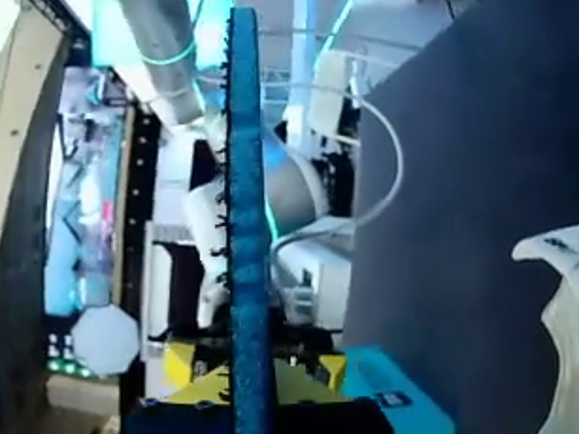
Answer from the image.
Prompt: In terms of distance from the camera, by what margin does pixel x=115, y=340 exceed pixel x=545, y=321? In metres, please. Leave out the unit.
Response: 4.41

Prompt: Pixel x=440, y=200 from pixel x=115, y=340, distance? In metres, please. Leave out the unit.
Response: 4.99

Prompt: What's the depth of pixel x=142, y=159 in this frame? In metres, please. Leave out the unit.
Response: 6.63

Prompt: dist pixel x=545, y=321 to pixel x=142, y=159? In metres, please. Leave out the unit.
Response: 7.04

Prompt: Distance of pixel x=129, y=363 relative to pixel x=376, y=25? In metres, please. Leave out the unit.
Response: 4.85

